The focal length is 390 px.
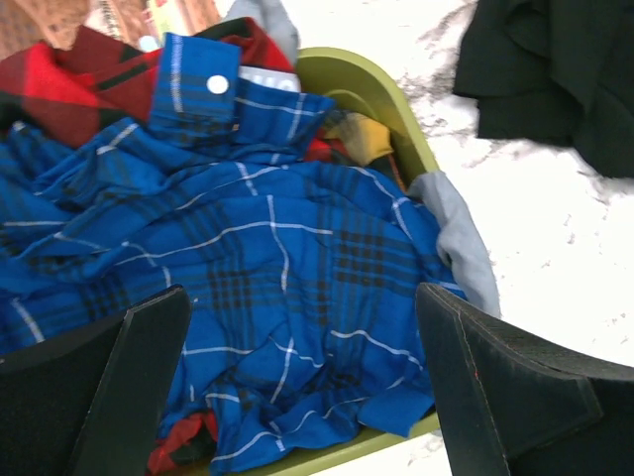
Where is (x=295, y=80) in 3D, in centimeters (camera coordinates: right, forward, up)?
(-1.9, 28.8, 12.1)

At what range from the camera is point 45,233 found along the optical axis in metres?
0.274

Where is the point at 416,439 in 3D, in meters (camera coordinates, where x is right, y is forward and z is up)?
(0.096, 0.385, -0.196)

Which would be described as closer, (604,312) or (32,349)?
(32,349)

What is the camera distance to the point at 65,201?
262 millimetres

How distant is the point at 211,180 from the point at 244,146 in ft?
0.122

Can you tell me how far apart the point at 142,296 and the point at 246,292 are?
0.108 meters

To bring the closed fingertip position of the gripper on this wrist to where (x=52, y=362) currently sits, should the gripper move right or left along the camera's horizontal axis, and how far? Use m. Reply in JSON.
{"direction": "left", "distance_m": 0.045}

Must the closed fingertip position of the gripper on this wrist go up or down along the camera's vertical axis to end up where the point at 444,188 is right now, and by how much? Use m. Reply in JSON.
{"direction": "up", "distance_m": 0.053}

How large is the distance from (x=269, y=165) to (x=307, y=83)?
71 millimetres

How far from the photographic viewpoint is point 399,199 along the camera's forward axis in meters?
0.282

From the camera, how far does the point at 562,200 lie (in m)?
0.391

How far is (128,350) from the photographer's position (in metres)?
0.100

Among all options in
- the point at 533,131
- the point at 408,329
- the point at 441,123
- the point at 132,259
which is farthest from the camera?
the point at 441,123

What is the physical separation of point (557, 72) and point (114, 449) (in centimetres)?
41.2

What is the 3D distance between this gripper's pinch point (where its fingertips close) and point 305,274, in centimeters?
16.1

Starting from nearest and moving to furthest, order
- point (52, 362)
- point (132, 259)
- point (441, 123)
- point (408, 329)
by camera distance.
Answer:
point (52, 362)
point (408, 329)
point (132, 259)
point (441, 123)

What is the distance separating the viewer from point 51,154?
255mm

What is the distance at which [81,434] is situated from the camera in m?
0.081

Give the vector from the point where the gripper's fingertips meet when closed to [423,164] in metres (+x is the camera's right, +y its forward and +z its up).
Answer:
(0.075, 0.106, 0.070)

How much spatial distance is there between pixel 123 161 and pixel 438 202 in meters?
0.211

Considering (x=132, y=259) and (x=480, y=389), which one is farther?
(x=132, y=259)

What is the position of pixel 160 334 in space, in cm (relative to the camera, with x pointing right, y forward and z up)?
(-5.0, 12.1, -2.9)

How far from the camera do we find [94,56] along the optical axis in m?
0.256

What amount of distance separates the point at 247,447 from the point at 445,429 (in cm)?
19.5

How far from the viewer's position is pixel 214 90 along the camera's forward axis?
0.255 m

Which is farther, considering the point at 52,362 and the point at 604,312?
the point at 604,312
